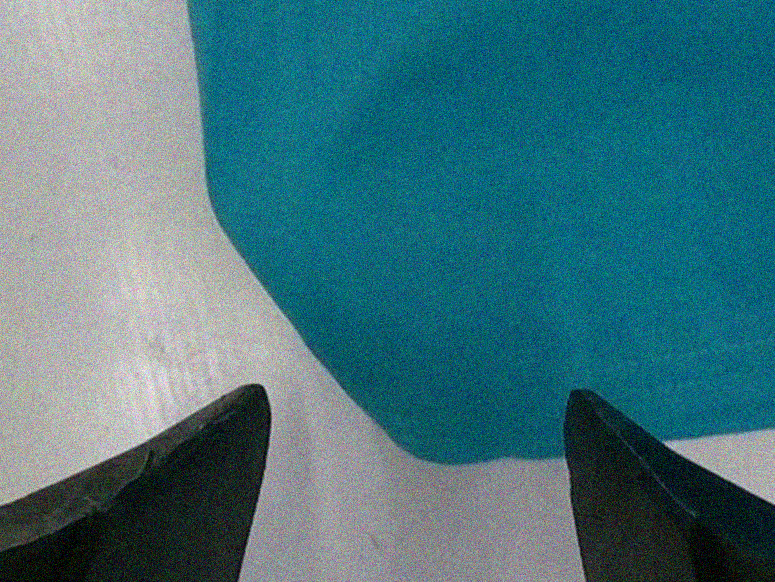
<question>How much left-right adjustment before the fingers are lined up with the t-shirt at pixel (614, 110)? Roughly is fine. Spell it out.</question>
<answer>two inches right</answer>
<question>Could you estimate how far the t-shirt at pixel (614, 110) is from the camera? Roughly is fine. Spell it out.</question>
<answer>seven inches</answer>
